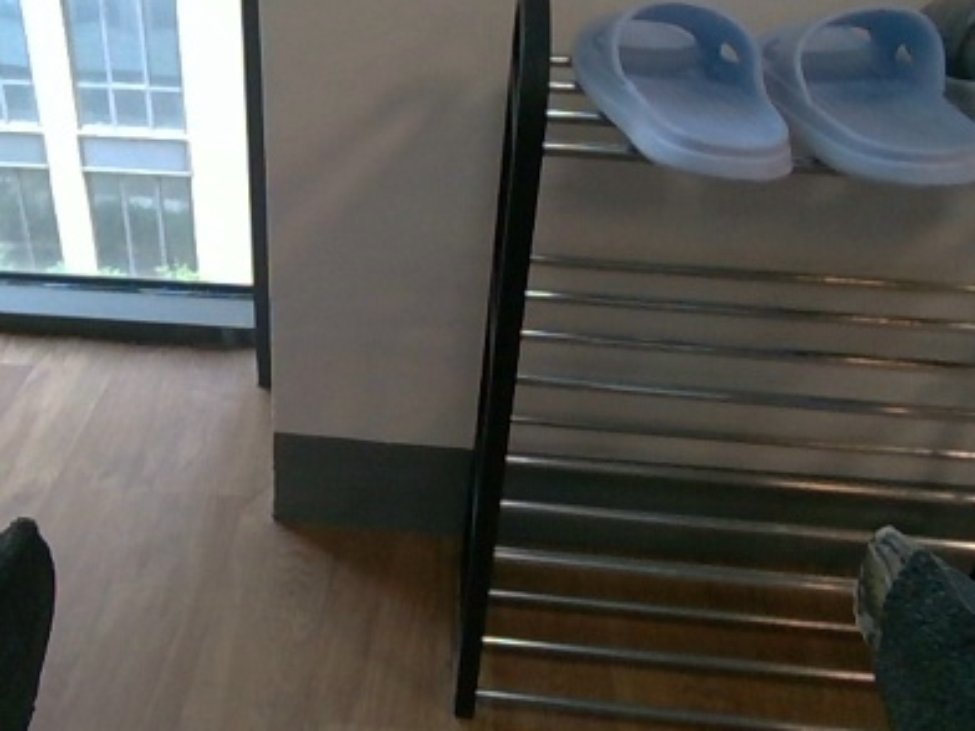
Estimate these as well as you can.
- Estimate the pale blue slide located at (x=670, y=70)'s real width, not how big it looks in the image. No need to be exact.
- 9 centimeters.
